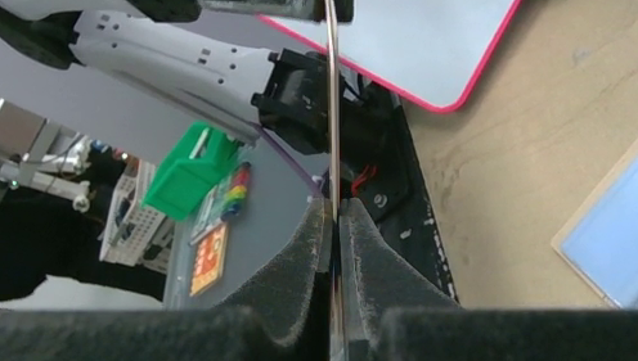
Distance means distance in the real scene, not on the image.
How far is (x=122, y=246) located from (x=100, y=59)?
2.990 ft

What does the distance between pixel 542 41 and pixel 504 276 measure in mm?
210

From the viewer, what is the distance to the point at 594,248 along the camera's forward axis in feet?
1.17

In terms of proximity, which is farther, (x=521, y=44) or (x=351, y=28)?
(x=351, y=28)

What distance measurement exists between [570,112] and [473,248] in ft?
0.43

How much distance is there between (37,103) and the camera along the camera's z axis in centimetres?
103.9

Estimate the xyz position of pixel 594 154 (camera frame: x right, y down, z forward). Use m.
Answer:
(0.195, -0.018, 0.385)

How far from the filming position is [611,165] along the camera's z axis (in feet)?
1.22

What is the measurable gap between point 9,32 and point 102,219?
1.28m

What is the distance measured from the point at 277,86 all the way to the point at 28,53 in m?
0.24

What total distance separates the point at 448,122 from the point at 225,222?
443 mm

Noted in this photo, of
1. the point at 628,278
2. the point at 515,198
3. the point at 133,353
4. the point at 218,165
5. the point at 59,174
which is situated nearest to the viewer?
the point at 133,353

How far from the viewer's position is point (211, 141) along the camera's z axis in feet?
3.22

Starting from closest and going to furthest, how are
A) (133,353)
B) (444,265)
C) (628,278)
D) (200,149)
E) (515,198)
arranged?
(133,353)
(628,278)
(515,198)
(444,265)
(200,149)

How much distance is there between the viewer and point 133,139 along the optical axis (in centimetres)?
110.7

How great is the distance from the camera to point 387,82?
53.8 centimetres

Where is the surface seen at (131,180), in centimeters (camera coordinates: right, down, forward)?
(-48.9, -0.2, 148.6)

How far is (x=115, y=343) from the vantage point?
0.03 m

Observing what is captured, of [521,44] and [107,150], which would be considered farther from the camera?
[107,150]

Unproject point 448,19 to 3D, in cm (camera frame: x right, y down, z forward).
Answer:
(12.2, -15.1, 51.3)

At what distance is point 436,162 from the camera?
533mm

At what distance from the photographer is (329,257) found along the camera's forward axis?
100 mm

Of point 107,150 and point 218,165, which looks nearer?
point 218,165
